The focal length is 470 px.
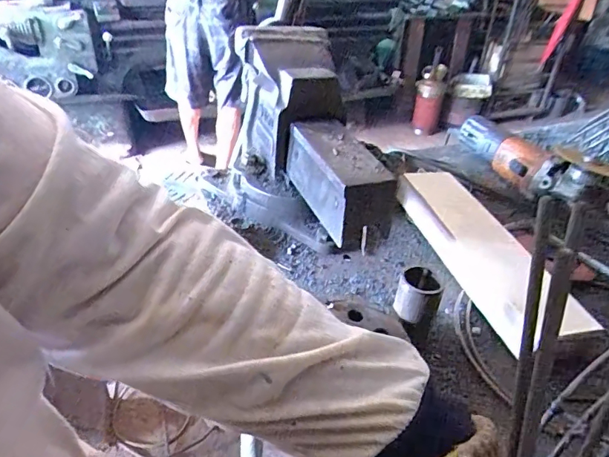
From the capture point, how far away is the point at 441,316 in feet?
1.660

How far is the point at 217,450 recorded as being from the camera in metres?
1.266

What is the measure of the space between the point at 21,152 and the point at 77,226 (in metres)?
0.040

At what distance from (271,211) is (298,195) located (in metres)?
0.051

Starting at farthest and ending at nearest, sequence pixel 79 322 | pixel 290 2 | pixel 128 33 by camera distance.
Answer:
pixel 128 33
pixel 290 2
pixel 79 322

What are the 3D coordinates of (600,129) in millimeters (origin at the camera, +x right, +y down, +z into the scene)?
(486, -163, 774)

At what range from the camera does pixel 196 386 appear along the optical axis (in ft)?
0.816

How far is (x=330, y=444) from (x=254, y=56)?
475 millimetres

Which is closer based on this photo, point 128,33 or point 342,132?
point 342,132

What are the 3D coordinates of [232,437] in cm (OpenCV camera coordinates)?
(-19.4, 56.7, 127.8)

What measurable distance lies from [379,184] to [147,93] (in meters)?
2.397

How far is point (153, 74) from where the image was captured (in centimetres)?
250.3

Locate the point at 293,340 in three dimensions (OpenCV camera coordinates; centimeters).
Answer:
(-0.6, 6.0, 25.1)

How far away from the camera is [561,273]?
57.8 cm

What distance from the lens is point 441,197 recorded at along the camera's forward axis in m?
0.651

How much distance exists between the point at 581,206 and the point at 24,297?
67.1 cm

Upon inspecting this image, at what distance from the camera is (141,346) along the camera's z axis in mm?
247

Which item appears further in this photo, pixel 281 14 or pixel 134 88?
pixel 134 88

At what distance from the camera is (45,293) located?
22.2 centimetres

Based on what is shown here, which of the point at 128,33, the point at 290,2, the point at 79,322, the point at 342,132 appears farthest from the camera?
the point at 128,33

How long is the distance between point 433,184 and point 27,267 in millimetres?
561

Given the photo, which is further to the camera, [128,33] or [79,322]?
[128,33]

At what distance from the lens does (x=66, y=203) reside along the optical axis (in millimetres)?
219
